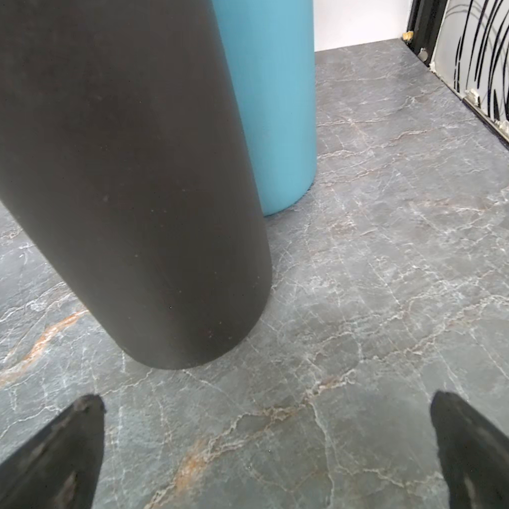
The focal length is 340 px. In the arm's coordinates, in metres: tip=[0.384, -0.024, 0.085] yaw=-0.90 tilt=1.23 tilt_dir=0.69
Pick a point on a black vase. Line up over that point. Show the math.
Black vase: at (89, 153)
Going straight down, the gripper lands at: (277, 468)
Error right in the picture ≈ -0.048 m
Error up in the picture ≈ 0.044 m
Picture right, in the arm's axes = (cos(yaw), sin(yaw)) = (cos(-0.90), sin(-0.90)) = (0.622, -0.783)
Picture up, in the arm's axes = (-sin(yaw), cos(yaw)) = (0.783, 0.622)
Move = error right · picture right + error up · picture up = -0.048 · (0.622, -0.783) + 0.044 · (0.783, 0.622) = (0.005, 0.065) m
Target = tip + move = (0.384, -0.024) + (0.005, 0.065) = (0.389, 0.041) m
Length of the move = √(0.005² + 0.065²) = 0.065 m
Lined up before moving (within 0.02 m)? 0.065 ≥ 0.02, so no
